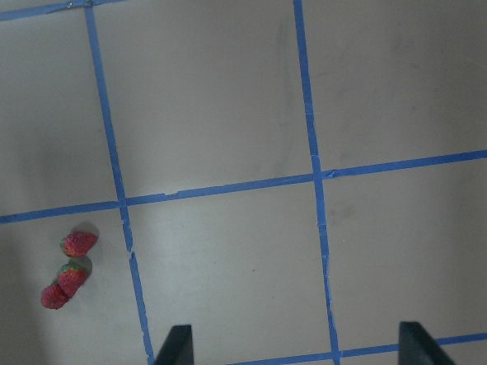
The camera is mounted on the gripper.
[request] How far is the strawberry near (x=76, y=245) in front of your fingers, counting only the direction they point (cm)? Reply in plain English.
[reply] Depth-wise, along the approach, the strawberry near (x=76, y=245) lies in front of the fingers by 29.0cm.
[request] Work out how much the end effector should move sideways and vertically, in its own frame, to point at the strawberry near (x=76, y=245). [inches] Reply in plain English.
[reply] To line the gripper up with the strawberry near (x=76, y=245) in its own frame, it should move 9.4in to the left and 1.1in down.
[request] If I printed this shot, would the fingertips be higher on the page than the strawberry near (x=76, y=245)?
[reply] No.
